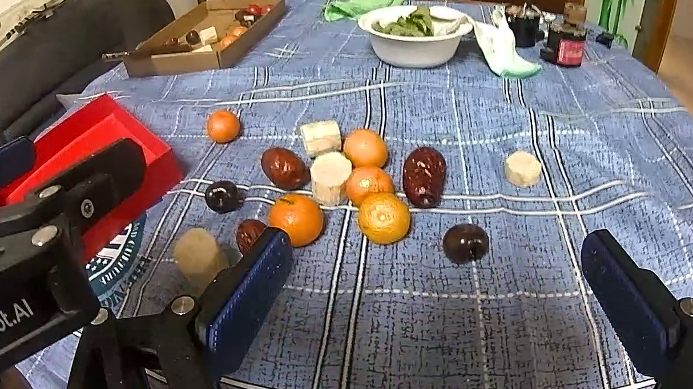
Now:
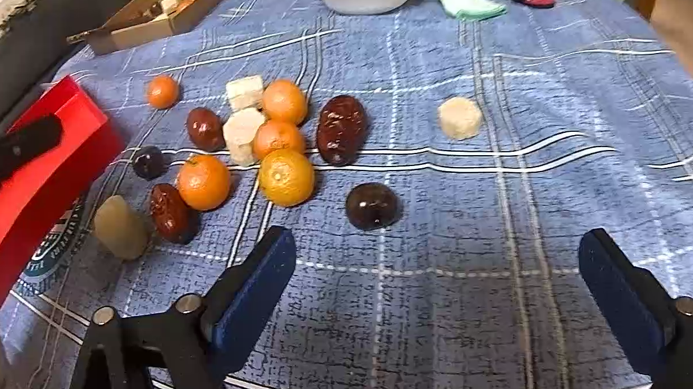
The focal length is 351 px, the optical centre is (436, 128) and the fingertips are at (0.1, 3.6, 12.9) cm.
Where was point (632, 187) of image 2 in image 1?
[665, 223]
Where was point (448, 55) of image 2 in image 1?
[507, 113]
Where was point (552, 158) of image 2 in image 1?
[601, 203]
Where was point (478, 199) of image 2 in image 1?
[546, 236]
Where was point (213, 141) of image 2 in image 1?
[295, 181]
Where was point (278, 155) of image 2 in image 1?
[381, 199]
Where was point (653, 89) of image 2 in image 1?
[672, 142]
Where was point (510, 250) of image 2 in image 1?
[576, 275]
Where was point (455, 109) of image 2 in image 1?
[520, 162]
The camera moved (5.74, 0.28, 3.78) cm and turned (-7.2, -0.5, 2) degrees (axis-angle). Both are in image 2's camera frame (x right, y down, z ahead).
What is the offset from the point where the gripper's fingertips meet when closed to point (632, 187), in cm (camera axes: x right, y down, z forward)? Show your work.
In image 1: (665, 223)
Lens distortion: too large to triangulate
Estimated depth: about 17.3 cm
Right of the camera: about 11.0 cm
Down from the camera: about 3.3 cm
Offset = (right, down, depth) - fingertips = (11.0, 3.3, 17.3) - (0.1, 3.6, 12.9) = (10.9, -0.3, 4.4) cm
Between the fingers? no
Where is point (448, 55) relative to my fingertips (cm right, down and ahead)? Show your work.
In image 1: (507, 113)
Lens distortion: small
Corrected for the turn = (507, 113) rotated by (7.2, 0.5, -2) degrees = (510, 66)
Shift in x = 510 - 448 = 62 px
Pixels from centre = 510 - 436 = 74 px
Depth = (focal length * move right - pixels from centre * move ahead) / shift = (351 * 5.74 - 74 * 3.78) / 62 = (2014.74 - 279.72) / 62 = 1735.02 / 62 = 28.0 cm
Right of the camera: about 0.9 cm
Down from the camera: about -6.0 cm
Offset = (right, down, depth) - fingertips = (0.9, -6.0, 28.0) - (0.1, 3.6, 12.9) = (0.8, -9.6, 15.1) cm
Between the fingers? no
